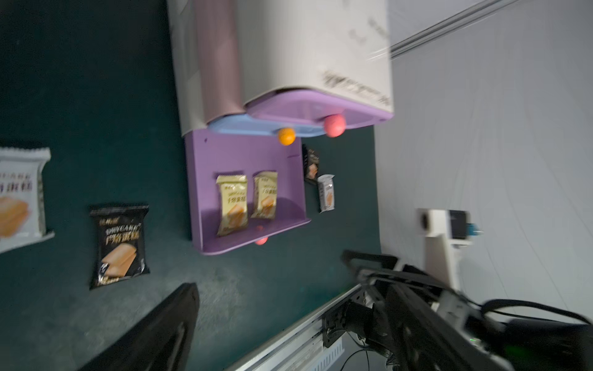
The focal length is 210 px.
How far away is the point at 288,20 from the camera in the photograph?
14.8 centimetres

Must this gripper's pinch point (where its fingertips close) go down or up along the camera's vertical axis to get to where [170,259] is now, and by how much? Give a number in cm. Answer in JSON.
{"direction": "down", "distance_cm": 4.5}

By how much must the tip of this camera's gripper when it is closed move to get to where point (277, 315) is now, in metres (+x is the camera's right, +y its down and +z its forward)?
(-0.030, 0.185, 0.295)

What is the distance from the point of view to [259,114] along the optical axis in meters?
0.191

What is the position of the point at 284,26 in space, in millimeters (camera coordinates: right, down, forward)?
(-7, -103, 148)

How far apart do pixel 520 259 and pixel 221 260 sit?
74.1 cm

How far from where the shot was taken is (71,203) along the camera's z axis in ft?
0.695

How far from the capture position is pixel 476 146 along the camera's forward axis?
1.973 ft

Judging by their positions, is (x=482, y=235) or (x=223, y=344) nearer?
(x=223, y=344)

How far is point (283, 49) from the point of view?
0.148m

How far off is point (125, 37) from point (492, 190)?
84.7 centimetres

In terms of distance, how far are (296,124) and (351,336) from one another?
1.840 feet

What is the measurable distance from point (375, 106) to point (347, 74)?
57 millimetres

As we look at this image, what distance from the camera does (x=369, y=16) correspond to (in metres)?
0.207

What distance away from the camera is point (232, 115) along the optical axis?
19.7 centimetres

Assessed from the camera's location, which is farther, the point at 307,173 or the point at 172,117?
the point at 307,173

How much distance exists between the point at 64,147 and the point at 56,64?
0.079 meters

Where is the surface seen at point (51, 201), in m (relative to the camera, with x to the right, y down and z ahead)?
(-0.237, 0.018, 0.202)

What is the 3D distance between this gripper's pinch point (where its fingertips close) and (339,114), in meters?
0.168

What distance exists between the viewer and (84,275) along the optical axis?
0.215m

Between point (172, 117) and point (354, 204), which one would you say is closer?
point (172, 117)

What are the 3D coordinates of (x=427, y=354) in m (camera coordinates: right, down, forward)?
(0.048, 0.057, 0.074)

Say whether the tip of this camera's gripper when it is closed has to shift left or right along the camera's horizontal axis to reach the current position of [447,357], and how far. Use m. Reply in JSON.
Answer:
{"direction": "right", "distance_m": 0.046}

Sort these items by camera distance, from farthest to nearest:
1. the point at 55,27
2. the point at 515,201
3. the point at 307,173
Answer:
the point at 515,201 > the point at 307,173 > the point at 55,27

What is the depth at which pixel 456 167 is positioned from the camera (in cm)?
63.3

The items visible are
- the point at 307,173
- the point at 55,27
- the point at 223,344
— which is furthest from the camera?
the point at 307,173

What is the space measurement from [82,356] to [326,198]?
0.424 metres
